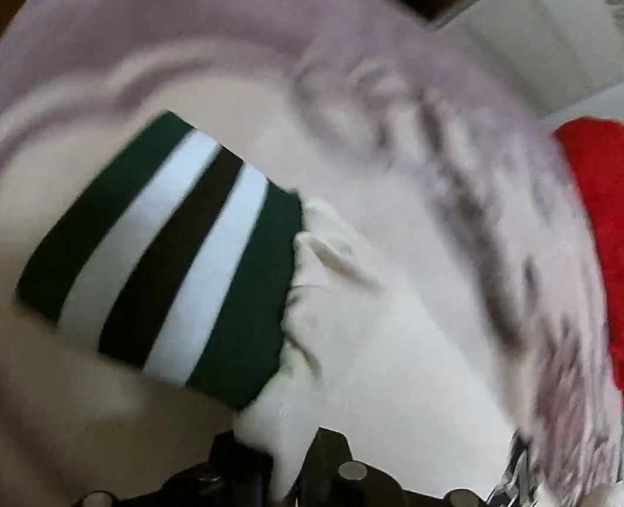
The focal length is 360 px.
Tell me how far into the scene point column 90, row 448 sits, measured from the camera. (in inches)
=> 4 in
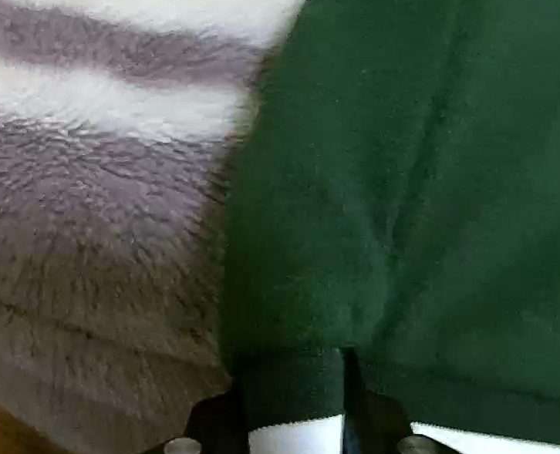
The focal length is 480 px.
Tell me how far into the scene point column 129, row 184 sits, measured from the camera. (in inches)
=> 4 in
